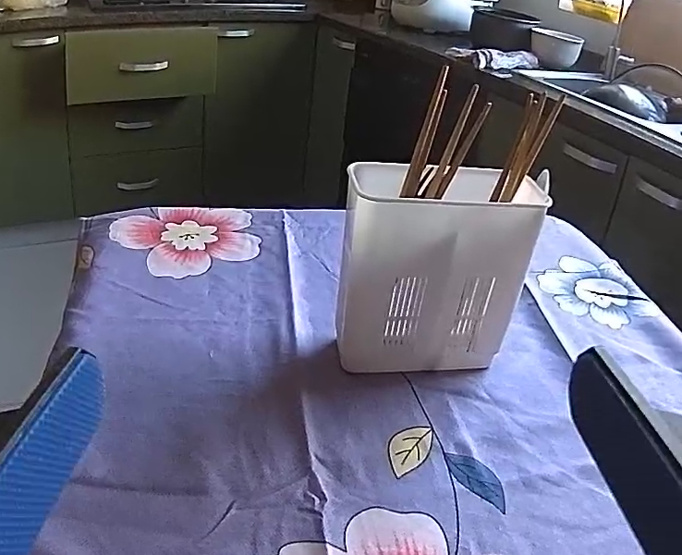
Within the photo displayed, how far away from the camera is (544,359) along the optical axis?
1.597 ft

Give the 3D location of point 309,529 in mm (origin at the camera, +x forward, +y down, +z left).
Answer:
(326, 156, 19)

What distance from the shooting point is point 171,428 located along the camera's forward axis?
1.246 ft

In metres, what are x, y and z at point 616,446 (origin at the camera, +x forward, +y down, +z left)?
(0.094, 0.033, -0.051)

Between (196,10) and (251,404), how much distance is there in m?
1.57

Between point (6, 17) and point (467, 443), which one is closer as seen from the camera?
point (467, 443)

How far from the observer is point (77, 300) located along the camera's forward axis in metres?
0.48

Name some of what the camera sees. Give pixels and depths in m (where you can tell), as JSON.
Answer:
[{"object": "white holder", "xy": [438, 277], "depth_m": 0.406}, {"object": "chopsticks", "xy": [456, 145]}]

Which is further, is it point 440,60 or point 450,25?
point 450,25

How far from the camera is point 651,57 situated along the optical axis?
1275 millimetres

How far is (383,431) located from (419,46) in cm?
122.8

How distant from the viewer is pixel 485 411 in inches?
16.84

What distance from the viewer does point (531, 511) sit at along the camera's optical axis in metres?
0.35

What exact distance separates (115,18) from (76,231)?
2.515 feet

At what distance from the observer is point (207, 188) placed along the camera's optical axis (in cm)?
200.3

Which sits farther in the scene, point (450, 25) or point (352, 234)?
point (450, 25)

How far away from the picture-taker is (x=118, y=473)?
33.9cm

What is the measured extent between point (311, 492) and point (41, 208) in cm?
175.2
